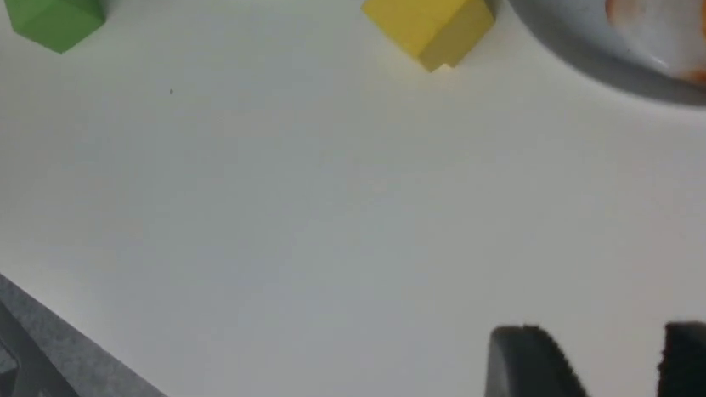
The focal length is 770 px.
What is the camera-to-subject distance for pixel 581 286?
0.990ft

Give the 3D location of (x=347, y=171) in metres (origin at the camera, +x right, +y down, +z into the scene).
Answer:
(-0.003, -0.012, 0.348)

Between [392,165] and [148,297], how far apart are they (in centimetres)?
14.1

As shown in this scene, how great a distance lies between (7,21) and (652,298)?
38.3cm

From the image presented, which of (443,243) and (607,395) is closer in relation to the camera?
(607,395)

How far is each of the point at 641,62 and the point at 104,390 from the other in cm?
42.4

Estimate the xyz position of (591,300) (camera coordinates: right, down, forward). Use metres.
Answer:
(0.090, 0.039, 0.300)

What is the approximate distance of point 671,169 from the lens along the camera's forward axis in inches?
11.69

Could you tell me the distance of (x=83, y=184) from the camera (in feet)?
1.337

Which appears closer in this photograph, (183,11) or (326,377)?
(326,377)

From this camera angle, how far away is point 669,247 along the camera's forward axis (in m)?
0.293

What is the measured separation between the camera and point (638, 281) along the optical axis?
0.967ft

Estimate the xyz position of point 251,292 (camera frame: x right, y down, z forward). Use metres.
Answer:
(-0.047, 0.044, 0.357)

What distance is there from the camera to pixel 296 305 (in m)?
0.347

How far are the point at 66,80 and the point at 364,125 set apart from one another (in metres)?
0.185

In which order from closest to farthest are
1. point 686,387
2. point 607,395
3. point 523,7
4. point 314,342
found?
point 686,387
point 607,395
point 523,7
point 314,342

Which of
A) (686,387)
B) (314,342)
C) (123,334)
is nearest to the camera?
(686,387)

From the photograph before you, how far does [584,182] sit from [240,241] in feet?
0.512

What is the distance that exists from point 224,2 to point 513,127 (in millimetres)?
164

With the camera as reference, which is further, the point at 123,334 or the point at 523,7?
the point at 123,334

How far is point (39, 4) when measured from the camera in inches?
15.43

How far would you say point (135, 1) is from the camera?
1.357ft

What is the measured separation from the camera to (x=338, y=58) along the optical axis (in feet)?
1.178
